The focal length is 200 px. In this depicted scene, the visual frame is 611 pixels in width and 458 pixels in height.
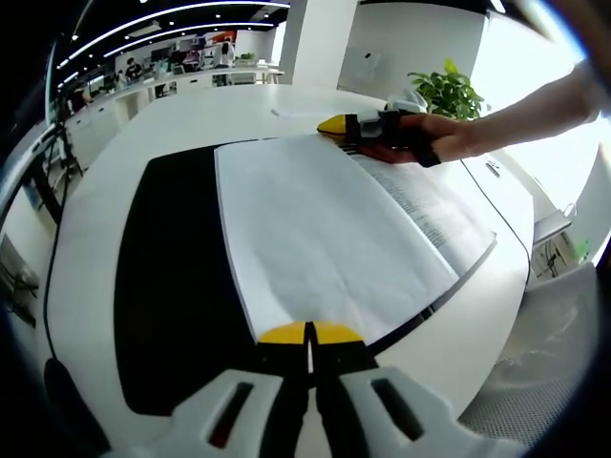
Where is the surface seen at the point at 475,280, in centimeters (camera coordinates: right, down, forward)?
(19.6, 6.0, 17.0)

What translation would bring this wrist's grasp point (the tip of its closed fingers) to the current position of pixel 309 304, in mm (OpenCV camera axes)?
(-3, -7, 16)

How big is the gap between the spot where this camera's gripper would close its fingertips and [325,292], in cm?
2.8

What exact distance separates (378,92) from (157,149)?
318.6 centimetres

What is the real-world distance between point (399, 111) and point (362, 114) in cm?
6.3

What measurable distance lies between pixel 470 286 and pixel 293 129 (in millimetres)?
377

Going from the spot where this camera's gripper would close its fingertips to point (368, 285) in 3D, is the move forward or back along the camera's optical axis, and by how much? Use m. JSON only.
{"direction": "forward", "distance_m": 0.031}

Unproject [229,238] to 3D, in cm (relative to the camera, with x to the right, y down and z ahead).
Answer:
(-6.6, 0.8, 15.9)

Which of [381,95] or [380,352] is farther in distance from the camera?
[381,95]

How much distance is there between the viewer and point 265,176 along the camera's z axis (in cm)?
22.3

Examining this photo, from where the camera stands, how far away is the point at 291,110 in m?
0.45

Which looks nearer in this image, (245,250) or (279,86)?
(245,250)

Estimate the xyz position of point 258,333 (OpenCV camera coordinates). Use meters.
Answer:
(-0.032, 0.066, 0.112)

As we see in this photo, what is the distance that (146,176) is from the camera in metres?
0.20

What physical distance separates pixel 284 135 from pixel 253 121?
0.313 ft

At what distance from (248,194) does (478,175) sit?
68.7cm

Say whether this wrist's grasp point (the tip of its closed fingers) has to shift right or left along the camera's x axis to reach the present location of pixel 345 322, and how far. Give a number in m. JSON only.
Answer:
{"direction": "right", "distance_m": 0.021}

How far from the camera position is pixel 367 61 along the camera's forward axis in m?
2.25

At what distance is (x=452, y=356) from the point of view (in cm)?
11.1

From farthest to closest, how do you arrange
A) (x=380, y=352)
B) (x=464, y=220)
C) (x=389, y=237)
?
(x=464, y=220) > (x=389, y=237) > (x=380, y=352)

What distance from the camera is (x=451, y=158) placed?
0.22m

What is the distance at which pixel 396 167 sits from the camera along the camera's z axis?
11.44 inches

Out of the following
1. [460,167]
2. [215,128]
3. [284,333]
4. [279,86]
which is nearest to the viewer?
[284,333]

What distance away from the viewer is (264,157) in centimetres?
25.2

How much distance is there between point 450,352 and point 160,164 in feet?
1.31

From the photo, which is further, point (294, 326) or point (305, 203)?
point (305, 203)

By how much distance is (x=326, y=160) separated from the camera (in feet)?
0.85
